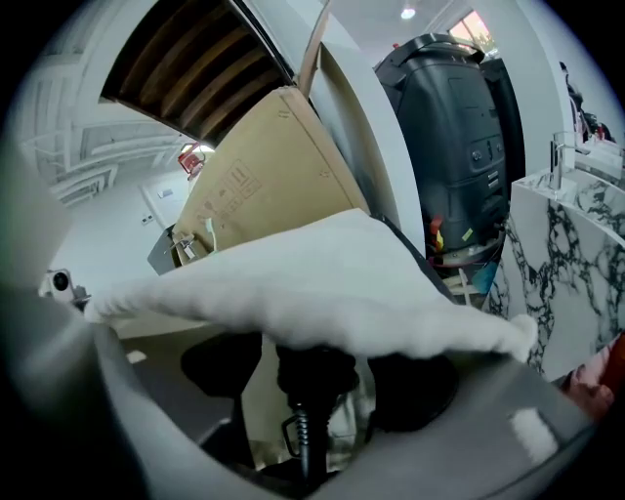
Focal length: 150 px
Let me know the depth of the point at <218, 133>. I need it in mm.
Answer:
It's about 1415 mm away.
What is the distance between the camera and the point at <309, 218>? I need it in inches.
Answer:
Somewhere near 12.5 in.
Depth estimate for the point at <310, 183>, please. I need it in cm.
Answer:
Approximately 26.6 cm.
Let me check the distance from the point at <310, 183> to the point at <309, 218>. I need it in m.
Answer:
Estimated: 0.078 m.
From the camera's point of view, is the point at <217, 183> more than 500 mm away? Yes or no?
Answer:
no
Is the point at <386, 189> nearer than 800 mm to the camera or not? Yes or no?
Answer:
yes
